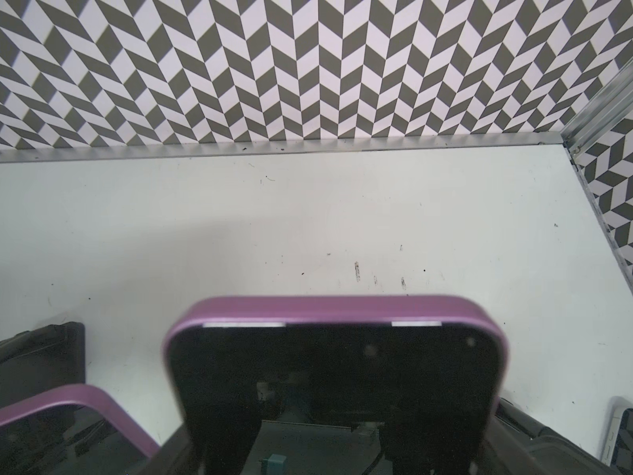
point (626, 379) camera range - 0.247 m
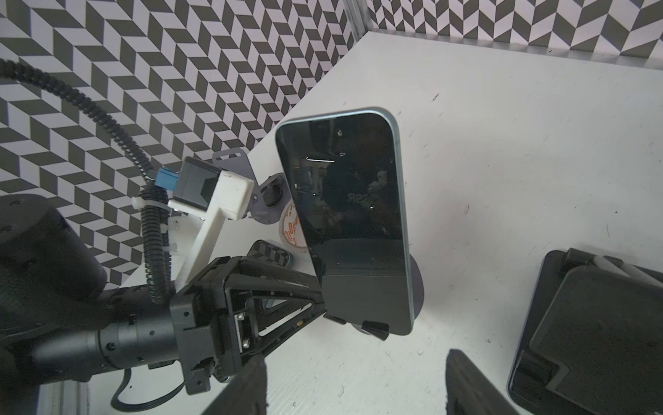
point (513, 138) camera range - 0.272 m
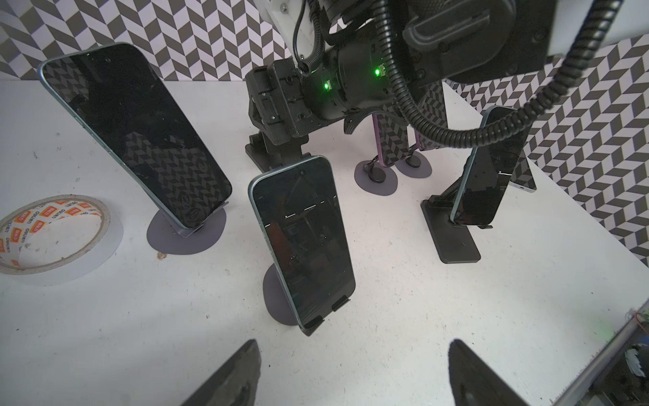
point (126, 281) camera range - 0.244 m
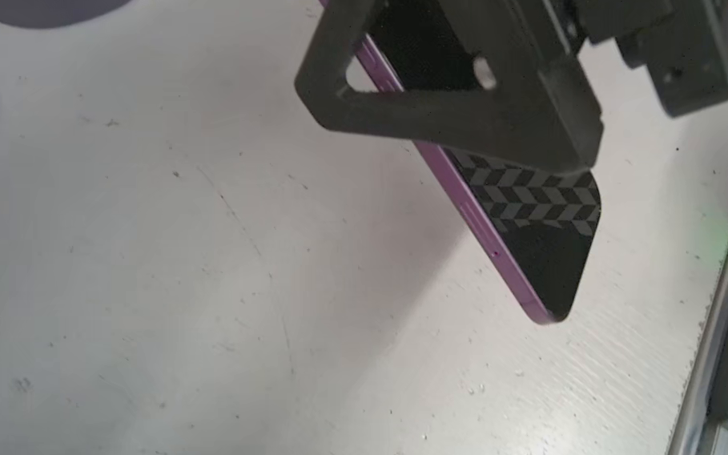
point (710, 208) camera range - 0.304 m
